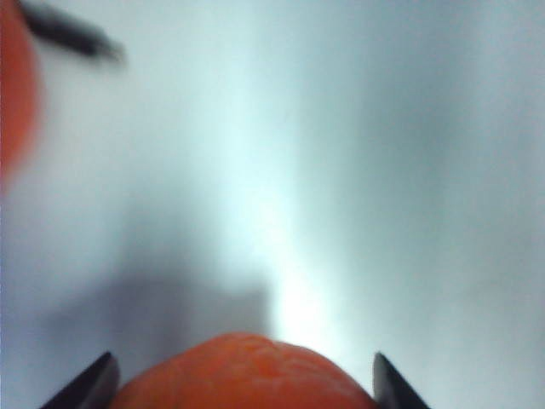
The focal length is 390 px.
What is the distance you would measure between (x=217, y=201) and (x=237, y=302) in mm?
38

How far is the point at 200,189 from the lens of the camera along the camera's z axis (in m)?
0.14

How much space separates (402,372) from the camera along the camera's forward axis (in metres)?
0.16

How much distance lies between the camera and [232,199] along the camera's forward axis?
140mm

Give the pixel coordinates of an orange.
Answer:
[243,375]

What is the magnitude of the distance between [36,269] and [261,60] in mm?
104

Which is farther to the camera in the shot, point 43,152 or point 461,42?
point 461,42

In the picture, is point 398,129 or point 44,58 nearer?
point 44,58

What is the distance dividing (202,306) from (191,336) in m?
0.01

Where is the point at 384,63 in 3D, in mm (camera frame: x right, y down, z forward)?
(41, -56, 153)

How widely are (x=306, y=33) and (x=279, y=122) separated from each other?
0.113 ft

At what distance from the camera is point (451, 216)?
165 millimetres

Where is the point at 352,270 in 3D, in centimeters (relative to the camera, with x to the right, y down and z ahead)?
(2.9, 2.6, 15.5)

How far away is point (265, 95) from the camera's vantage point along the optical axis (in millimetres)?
141

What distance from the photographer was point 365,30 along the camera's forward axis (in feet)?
0.49

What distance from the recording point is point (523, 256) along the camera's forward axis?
0.18 metres

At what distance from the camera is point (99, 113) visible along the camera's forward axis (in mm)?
127
